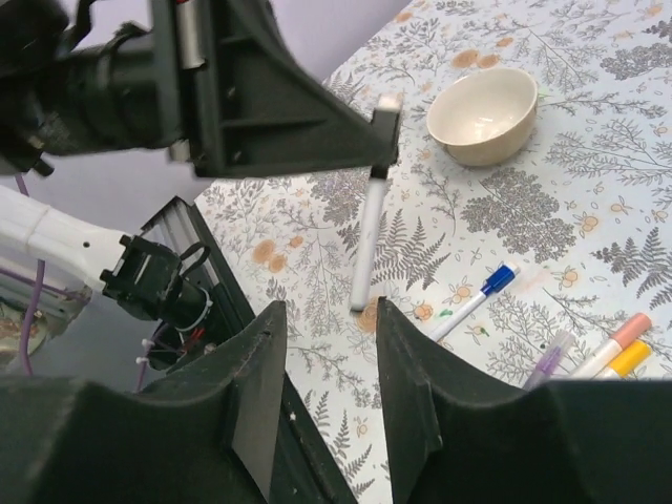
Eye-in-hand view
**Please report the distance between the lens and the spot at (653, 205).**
35.8 cm

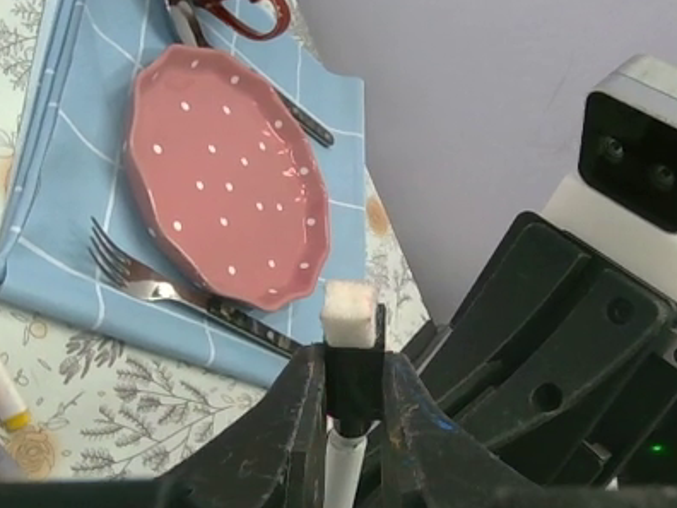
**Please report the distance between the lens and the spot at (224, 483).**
7.6 cm

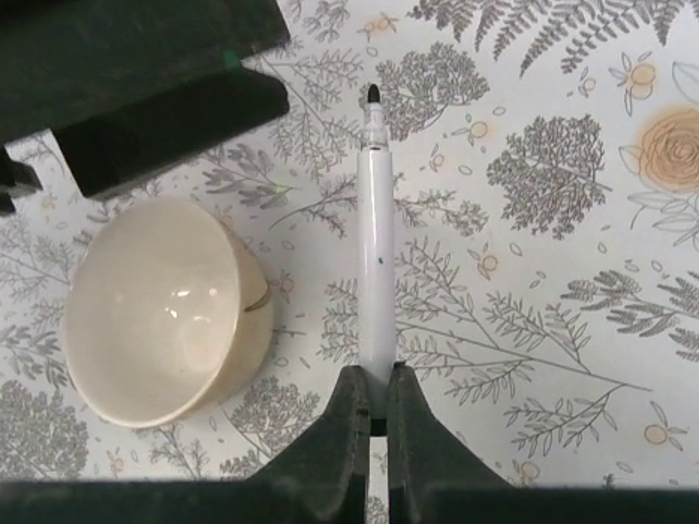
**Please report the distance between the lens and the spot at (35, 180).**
20.1 cm

